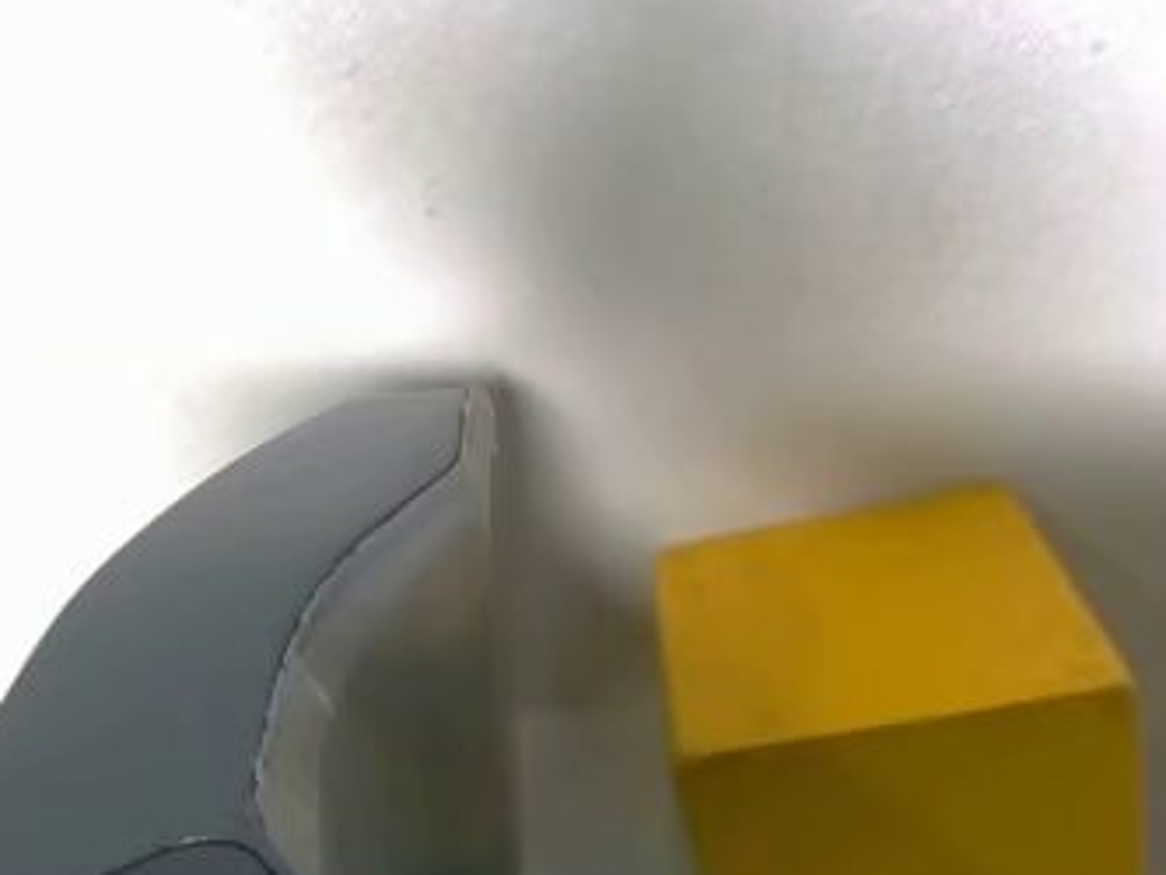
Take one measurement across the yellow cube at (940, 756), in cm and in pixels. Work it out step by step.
Physical span ≈ 3.9 cm
Edges: (678, 779), (1139, 739)
Span in the image = √((1139 - 678)² + (779 - 739)²) = 463 px
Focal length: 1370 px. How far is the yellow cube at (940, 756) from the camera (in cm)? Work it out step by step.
Depth = focal length · physical span / span in the image = 1370 · 3.9 / 463 = 11.5 cm
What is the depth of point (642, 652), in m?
0.16
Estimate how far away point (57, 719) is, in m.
0.09
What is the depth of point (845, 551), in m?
0.14
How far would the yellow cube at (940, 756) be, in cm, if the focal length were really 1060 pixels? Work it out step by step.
Depth = focal length · physical span / span in the image = 1060 · 3.9 / 463 = 8.9 cm
